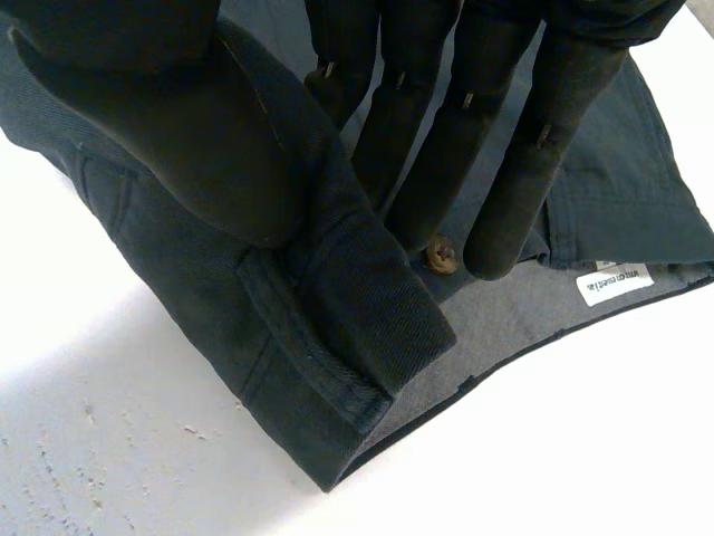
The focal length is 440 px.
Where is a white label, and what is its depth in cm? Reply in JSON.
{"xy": [618, 279], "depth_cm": 25.8}
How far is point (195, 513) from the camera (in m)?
0.129
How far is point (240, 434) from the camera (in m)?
0.141
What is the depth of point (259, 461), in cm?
14.0
